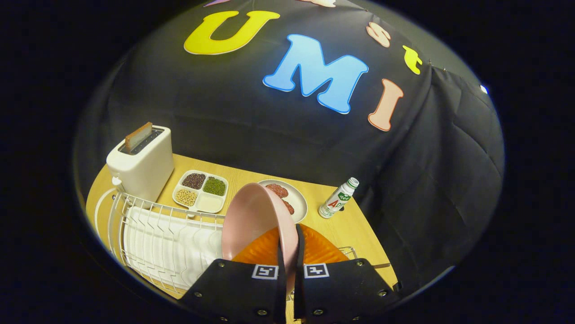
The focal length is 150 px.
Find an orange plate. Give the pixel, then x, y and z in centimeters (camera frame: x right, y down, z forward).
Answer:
[323,247], at (2.4, 6.7, 9.1)

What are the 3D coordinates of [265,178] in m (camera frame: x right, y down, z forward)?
(-0.106, 0.052, 0.599)

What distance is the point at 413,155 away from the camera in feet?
2.081

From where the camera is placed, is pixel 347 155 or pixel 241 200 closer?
pixel 241 200

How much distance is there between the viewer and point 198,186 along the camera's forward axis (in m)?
0.395

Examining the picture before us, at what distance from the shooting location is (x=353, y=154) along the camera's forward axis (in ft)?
2.225

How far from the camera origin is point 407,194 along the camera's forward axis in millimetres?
642

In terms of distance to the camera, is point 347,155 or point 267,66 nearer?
point 267,66

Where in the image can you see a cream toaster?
(141, 164)

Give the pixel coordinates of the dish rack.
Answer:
(148, 234)

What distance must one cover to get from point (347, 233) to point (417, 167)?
0.594 meters

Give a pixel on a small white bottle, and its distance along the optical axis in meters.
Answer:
(338, 198), 0.461 meters

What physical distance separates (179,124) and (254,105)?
0.304 metres

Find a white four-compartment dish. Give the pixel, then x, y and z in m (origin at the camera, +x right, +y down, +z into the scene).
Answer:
(201, 191), at (-0.271, 0.081, 0.377)

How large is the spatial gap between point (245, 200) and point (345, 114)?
533mm

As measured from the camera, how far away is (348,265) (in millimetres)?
61

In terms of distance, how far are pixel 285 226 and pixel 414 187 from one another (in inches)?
34.05

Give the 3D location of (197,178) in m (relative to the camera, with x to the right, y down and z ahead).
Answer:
(-0.313, 0.042, 0.418)

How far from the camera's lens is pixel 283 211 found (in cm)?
12.8

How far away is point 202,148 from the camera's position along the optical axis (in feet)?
1.659

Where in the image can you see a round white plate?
(298, 198)

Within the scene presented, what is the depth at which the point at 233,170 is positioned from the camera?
1.841ft

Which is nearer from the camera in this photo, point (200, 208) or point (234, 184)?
point (200, 208)
